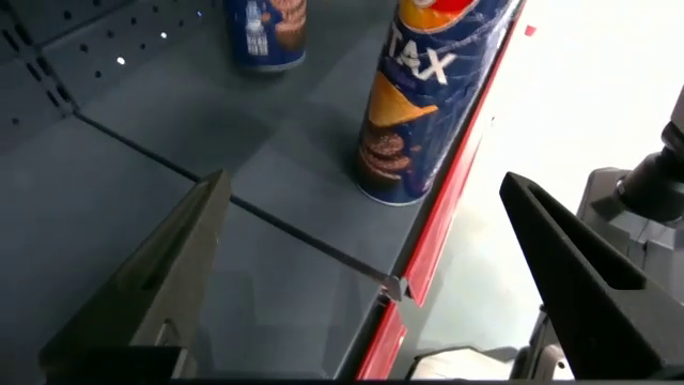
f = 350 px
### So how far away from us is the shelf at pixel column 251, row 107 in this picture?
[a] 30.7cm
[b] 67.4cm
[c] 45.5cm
[a] 30.7cm

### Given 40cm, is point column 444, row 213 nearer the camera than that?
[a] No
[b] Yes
[b] Yes

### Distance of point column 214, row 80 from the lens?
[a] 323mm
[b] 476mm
[a] 323mm

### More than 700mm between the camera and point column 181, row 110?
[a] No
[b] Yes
[a] No

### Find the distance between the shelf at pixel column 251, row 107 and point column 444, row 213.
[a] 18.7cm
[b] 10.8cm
[a] 18.7cm

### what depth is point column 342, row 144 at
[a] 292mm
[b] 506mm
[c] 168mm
[a] 292mm

